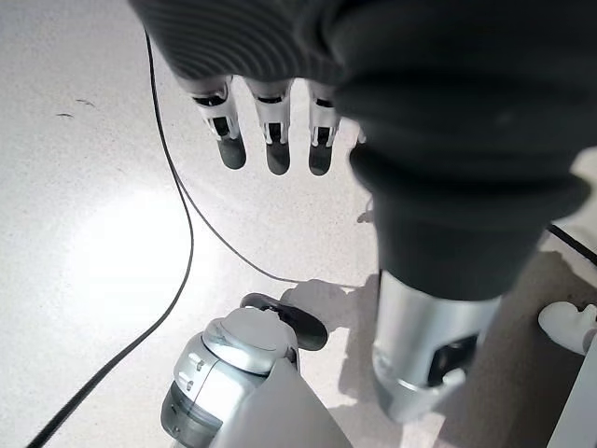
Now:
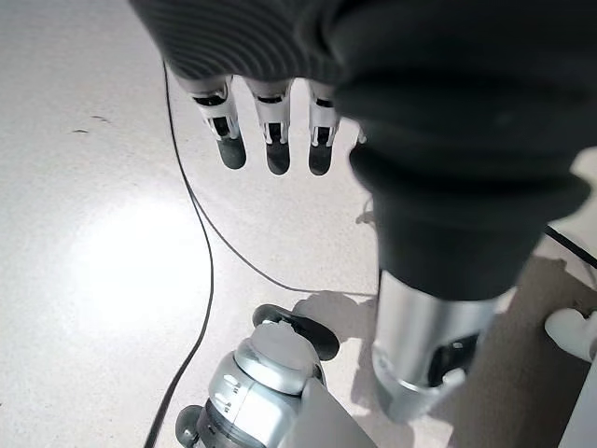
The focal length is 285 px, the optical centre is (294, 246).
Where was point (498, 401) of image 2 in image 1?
[489, 394]
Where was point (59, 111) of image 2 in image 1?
[42, 94]
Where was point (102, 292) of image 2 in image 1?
[85, 279]
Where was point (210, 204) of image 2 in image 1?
[196, 190]
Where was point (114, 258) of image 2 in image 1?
[98, 244]
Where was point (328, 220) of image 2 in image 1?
[318, 209]
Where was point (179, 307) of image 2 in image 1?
[164, 295]
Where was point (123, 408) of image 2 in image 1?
[107, 395]
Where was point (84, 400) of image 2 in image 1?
[67, 387]
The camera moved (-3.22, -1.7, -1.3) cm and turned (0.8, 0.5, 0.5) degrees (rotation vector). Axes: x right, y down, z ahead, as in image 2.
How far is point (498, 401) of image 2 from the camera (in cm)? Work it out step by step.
Match in image 1: (489, 394)
Lens distortion: small
Without the rotation = (489, 394) rotated by (-0.8, -0.5, -0.5) degrees = (488, 396)
Shift in x = 488 - 498 = -10 px
Pixels from centre = 488 - 294 = 194 px
Depth = (focal length · move right - pixels from centre · move ahead) / shift = (285 · (-3.22) - 194 · (-1.3)) / (-10) = (-917.7 - (-252.2)) / (-10) = -665.5 / (-10) = 66.5 cm
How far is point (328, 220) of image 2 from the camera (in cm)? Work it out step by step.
Match in image 1: (318, 209)
Lens distortion: small
Without the rotation = (318, 209) rotated by (-0.8, -0.5, -0.5) degrees = (315, 213)
Shift in x = 315 - 328 = -13 px
Pixels from centre = 315 - 294 = 21 px
Depth = (focal length · move right - pixels from centre · move ahead) / shift = (285 · (-3.22) - 21 · (-1.3)) / (-13) = (-917.7 - (-27.3)) / (-13) = -890.4 / (-13) = 68.5 cm
